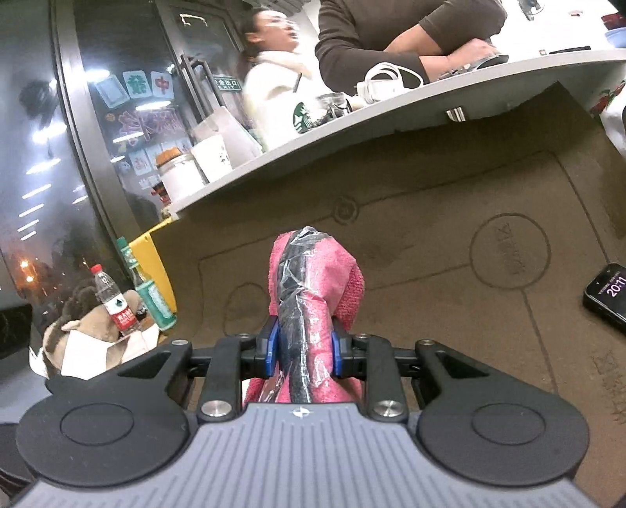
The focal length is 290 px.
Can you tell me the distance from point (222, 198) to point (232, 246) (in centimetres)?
8.8

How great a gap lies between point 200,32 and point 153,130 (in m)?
0.927

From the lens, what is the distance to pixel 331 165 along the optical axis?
1.349 ft

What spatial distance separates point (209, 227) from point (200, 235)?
2.8 centimetres

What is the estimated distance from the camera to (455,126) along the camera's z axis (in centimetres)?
34.4

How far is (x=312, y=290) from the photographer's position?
0.131 metres

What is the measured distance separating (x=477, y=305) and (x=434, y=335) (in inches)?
2.22

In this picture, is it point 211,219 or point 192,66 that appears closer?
point 211,219

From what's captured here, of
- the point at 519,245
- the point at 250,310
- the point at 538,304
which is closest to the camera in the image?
the point at 538,304

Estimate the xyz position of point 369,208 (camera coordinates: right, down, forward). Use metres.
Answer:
(0.079, -0.075, 0.385)

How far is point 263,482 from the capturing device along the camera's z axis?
38mm

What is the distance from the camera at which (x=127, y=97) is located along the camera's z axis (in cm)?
103.6

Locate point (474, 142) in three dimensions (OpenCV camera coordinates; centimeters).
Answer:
(22.3, -16.5, 32.8)

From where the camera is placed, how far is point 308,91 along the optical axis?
1.489ft

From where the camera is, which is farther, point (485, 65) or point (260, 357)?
point (485, 65)

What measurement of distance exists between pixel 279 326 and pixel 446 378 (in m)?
0.075

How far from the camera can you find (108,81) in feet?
3.107

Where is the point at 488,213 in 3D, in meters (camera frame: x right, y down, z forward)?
(0.215, -0.061, 0.305)

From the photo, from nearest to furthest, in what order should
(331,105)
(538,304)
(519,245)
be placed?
(538,304)
(519,245)
(331,105)

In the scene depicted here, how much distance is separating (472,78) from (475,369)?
0.317 m

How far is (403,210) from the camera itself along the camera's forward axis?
364 mm

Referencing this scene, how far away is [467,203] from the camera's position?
0.323m

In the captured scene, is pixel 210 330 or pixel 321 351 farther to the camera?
pixel 210 330
